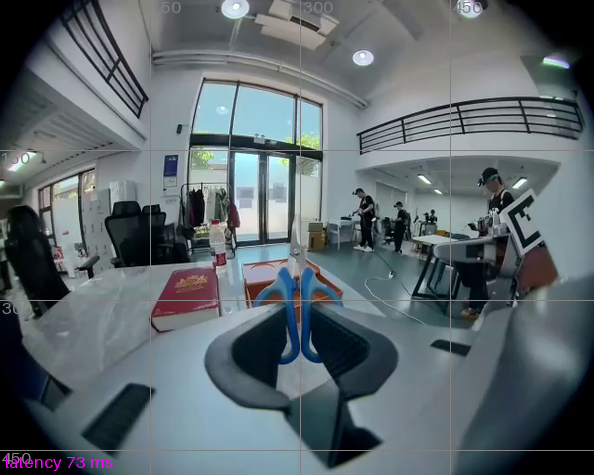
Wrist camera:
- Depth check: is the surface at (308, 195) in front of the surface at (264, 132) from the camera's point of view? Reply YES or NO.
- NO
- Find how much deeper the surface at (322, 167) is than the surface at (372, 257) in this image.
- around 1.01 metres
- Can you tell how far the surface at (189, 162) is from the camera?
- around 2.43 metres
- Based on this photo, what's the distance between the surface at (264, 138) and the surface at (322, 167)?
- around 1.86 metres
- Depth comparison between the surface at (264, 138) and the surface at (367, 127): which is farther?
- the surface at (367, 127)
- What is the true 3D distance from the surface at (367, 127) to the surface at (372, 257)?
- around 4.09 metres
